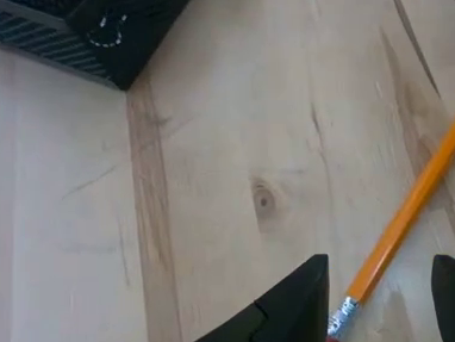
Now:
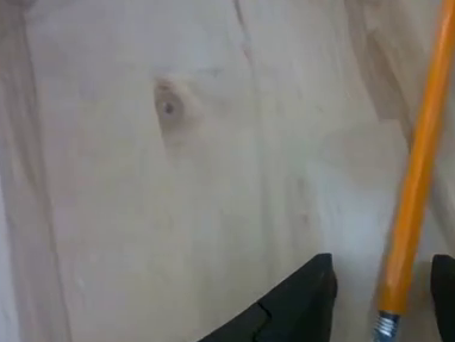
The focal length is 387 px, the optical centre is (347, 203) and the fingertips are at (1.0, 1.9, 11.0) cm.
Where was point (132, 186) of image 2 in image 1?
[236, 264]
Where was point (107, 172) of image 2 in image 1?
[218, 252]
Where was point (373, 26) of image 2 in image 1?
[423, 132]
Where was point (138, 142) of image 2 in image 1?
[241, 228]
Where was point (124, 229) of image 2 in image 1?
[230, 298]
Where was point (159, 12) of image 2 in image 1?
[256, 127]
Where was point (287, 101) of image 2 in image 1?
[354, 194]
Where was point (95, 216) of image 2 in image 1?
[209, 288]
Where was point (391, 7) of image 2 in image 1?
[437, 116]
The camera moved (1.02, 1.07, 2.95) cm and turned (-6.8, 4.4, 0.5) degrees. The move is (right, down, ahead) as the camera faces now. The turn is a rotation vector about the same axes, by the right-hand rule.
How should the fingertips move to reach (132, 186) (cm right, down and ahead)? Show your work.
In image 1: (236, 264)
Lens distortion: small
Without the rotation = (236, 264) rotated by (6.8, -4.4, -0.5) degrees = (205, 220)
Parallax in x = 205 - 132 = 73 px
Pixels from centre = 205 - 347 = -142 px
Depth = (focal length * move right - pixels from centre * move ahead) / parallax = (387 * 1.02 - (-142) * 2.95) / 73 = (394.74 - (-418.9)) / 73 = 813.64 / 73 = 11.1 cm
Right of the camera = (x - centre x) * depth / focal length = (132 - 347) * 11.1 / 387 = -6.2 cm
Down from the camera = (y - centre y) * depth / focal length = (186 - 203) * 11.1 / 387 = -0.5 cm
From the fingertips = (right, down, depth) - fingertips = (-6.2, -0.5, 11.1) - (1.0, 1.9, 11.0) = (-7.2, -2.4, 0.1) cm
Between the fingers? no
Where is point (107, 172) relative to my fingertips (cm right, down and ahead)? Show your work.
In image 1: (218, 252)
Lens distortion: small
Without the rotation = (218, 252) rotated by (6.8, -4.4, -0.5) degrees = (185, 208)
Parallax in x = 185 - 107 = 78 px
Pixels from centre = 185 - 347 = -162 px
Depth = (focal length * move right - pixels from centre * move ahead) / parallax = (387 * 1.02 - (-162) * 2.95) / 78 = (394.74 - (-477.9)) / 78 = 872.64 / 78 = 11.2 cm
Right of the camera = (x - centre x) * depth / focal length = (107 - 347) * 11.2 / 387 = -6.9 cm
Down from the camera = (y - centre y) * depth / focal length = (172 - 203) * 11.2 / 387 = -0.9 cm
From the fingertips = (right, down, depth) - fingertips = (-6.9, -0.9, 11.2) - (1.0, 1.9, 11.0) = (-7.9, -2.8, 0.2) cm
Between the fingers? no
